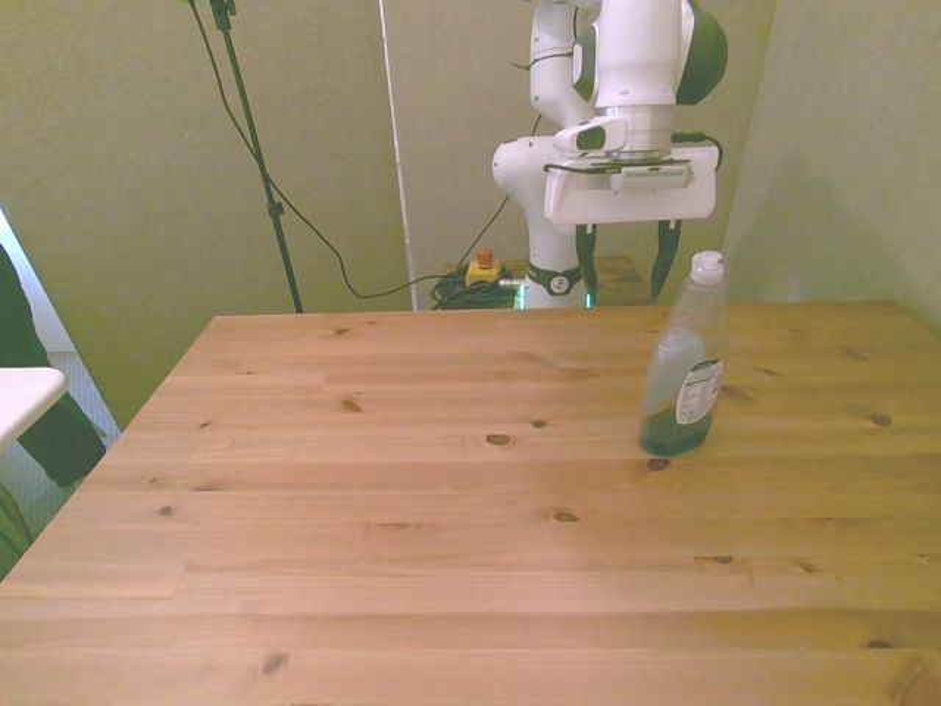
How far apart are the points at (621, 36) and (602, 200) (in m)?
0.166
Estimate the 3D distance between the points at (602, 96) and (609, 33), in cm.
6.1
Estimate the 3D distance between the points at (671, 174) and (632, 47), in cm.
14.4
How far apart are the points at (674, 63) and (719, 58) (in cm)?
11.3
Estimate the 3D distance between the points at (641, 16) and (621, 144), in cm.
12.1
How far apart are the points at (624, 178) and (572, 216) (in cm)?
7.1
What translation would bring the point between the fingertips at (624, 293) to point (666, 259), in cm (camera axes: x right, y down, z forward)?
4.6, -3.9, -2.3
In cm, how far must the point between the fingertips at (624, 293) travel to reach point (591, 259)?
6.8
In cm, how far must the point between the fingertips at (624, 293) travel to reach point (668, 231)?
9.0
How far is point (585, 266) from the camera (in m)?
0.700
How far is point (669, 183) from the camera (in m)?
0.664
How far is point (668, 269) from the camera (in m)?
0.709
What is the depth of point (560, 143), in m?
0.643
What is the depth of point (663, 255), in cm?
70.2
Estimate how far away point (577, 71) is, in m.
0.679
